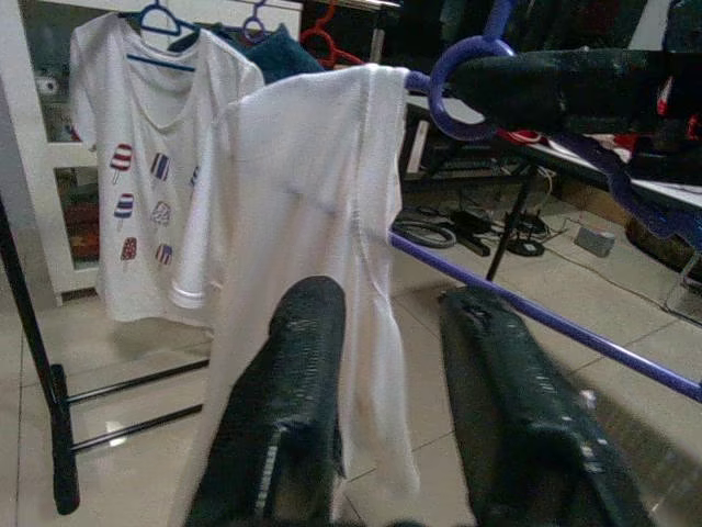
Using depth, how far is the point at x=55, y=212 from the point at x=293, y=293? Report lengths in millimeters.
I get 1309 millimeters.
What's the distance from my viewpoint to the point at x=6, y=458? Report lengths in millimeters.
875 millimeters or so.
Distance of the point at x=162, y=165 from the lens? Report lengths in millimeters.
Somewhere near 795 millimeters.
How far are the point at x=6, y=458 and the point at x=162, y=165 from each other? Report lengths in millimeters.
662 millimeters or so.
For this image, is the camera closer to the point at x=399, y=107 or not, when compared with the point at x=293, y=293? Answer yes or no.
no
